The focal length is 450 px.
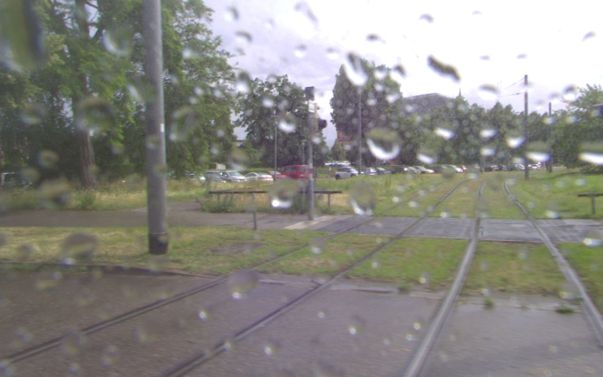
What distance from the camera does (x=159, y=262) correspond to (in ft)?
24.4

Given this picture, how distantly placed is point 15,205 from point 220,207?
27.2 ft

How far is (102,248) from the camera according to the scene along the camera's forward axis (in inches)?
344

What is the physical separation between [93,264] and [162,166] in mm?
1857

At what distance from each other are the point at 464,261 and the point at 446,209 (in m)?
9.25

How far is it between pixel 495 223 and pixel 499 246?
3.86 metres

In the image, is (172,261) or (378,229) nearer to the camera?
(172,261)

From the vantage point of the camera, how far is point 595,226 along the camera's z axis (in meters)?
10.8

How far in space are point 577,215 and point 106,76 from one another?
622 inches

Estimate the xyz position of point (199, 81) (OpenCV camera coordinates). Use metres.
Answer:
(-6.58, -6.64, 29.24)

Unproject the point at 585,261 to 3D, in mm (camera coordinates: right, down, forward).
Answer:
(4508, 1119, 7022)

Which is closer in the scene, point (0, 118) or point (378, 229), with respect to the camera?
point (378, 229)

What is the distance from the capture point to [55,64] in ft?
38.6

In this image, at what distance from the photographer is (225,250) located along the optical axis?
8.67m

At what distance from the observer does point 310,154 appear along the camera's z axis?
68927 mm

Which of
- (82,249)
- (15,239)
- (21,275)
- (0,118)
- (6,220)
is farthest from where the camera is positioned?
(0,118)

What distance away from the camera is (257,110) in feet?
234

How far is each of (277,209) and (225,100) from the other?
54.3 feet

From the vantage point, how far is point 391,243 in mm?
9222

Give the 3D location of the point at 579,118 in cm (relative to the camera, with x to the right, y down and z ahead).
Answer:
(2677, -648, 4220)

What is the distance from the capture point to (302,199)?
625 inches

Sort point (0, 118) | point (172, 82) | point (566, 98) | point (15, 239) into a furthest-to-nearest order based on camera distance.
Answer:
point (566, 98) → point (172, 82) → point (0, 118) → point (15, 239)

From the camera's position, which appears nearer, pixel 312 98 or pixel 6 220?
pixel 312 98
